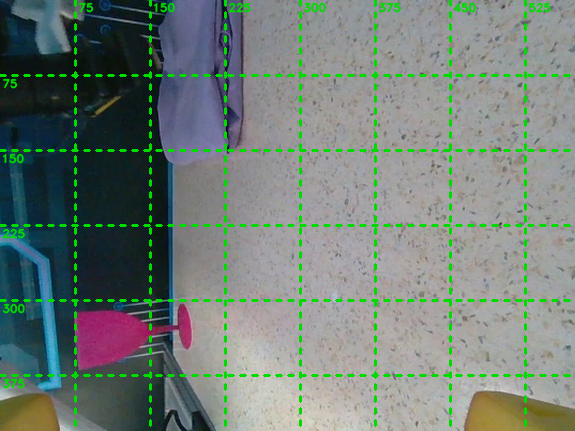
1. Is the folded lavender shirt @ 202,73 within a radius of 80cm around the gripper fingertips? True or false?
true
